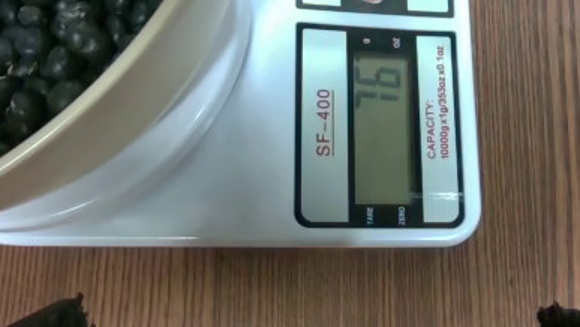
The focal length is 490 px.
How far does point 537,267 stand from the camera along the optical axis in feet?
0.550

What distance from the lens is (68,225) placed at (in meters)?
0.153

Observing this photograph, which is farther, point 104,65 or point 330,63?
point 330,63

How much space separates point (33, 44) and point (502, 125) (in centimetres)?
15.5

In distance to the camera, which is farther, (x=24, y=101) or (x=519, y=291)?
(x=519, y=291)

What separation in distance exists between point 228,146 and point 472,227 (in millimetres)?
83

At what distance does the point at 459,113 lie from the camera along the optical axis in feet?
0.529

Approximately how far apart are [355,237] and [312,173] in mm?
25

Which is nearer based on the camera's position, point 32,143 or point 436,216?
point 32,143

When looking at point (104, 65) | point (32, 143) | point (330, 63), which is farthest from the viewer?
point (330, 63)

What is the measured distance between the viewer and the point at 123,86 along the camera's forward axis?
8.0 centimetres

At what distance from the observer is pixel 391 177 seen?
0.157 meters

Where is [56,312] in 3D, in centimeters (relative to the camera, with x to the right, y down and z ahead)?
(-4.1, 2.6, 8.9)

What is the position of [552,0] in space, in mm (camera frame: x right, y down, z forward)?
(103, -64, 183)

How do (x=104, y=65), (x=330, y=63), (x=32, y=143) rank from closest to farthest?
(x=32, y=143) < (x=104, y=65) < (x=330, y=63)

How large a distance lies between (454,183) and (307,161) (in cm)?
4.9

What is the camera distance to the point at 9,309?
0.177 m

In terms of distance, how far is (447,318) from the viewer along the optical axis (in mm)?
167

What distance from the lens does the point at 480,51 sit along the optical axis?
181mm

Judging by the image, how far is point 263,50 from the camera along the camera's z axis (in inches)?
6.36

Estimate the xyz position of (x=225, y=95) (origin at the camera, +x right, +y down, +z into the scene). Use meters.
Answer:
(-0.020, -0.022, 0.157)

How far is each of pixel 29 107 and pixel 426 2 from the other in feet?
0.424

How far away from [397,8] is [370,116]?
40 millimetres
